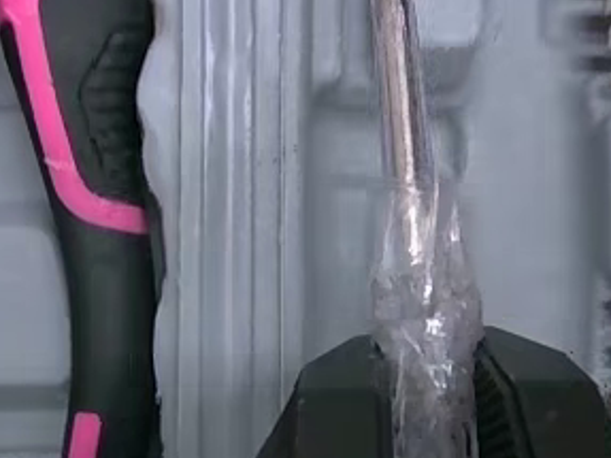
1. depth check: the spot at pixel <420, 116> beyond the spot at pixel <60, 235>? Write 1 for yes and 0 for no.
0
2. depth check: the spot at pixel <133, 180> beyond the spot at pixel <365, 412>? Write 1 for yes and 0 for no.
1
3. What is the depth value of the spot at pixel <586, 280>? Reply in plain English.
About 14.5 cm.
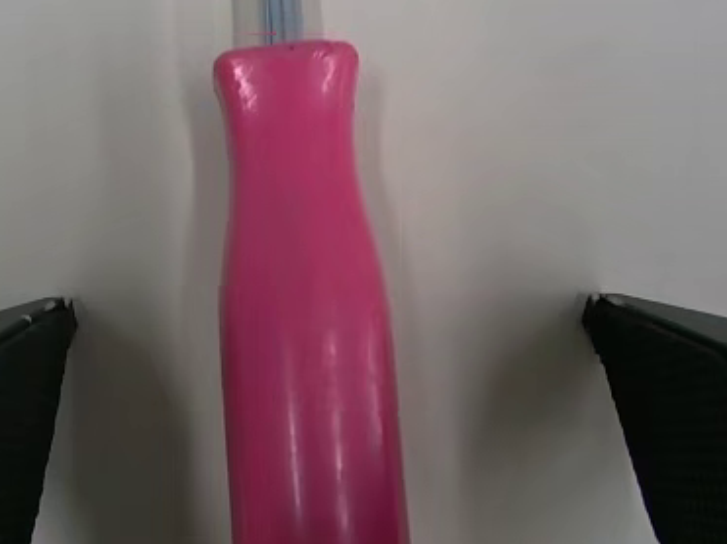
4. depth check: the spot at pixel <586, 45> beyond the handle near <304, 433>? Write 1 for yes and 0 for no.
1
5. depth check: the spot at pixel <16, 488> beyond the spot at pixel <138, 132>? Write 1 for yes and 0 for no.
0
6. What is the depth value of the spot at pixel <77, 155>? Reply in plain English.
About 10.0 cm.
